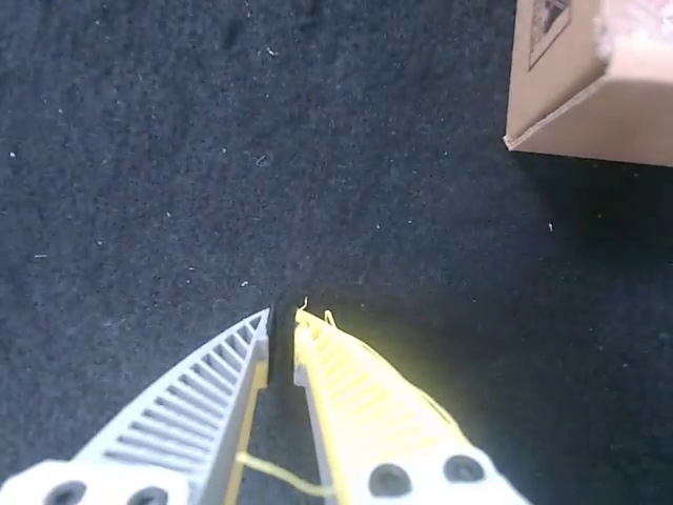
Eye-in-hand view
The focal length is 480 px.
- the spot at [102, 116] camera depth: 14.3 cm
- direct distance the spot at [585, 172]–the spot at [99, 55]: 14.6 cm
- the spot at [305, 99] depth estimate: 14.1 cm
- the spot at [430, 43] depth: 14.0 cm
- camera range to the spot at [424, 184]: 13.8 cm
